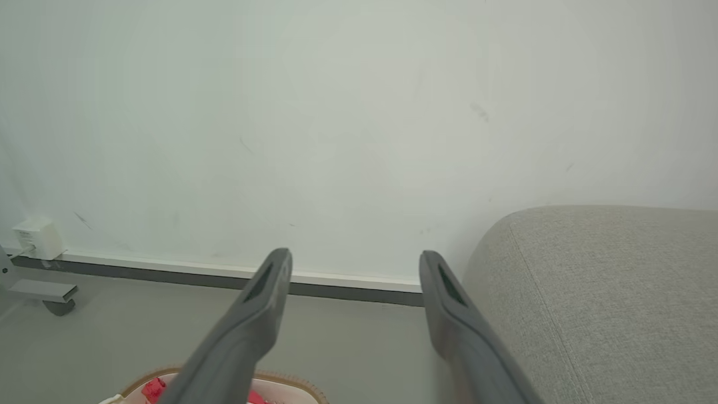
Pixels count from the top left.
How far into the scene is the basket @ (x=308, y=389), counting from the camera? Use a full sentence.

The z-distance from the camera to the basket @ (x=308, y=389) is 40 centimetres.

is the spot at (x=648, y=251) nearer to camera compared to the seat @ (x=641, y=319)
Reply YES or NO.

NO

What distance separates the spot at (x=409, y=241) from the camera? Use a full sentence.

From where the picture was taken, the spot at (x=409, y=241) is about 67 centimetres away.

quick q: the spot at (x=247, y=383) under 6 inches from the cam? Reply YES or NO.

YES

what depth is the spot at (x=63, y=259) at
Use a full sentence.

Looking through the camera, the spot at (x=63, y=259) is about 83 centimetres away.

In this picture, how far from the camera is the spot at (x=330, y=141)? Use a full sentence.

The spot at (x=330, y=141) has a depth from the camera of 60 centimetres.

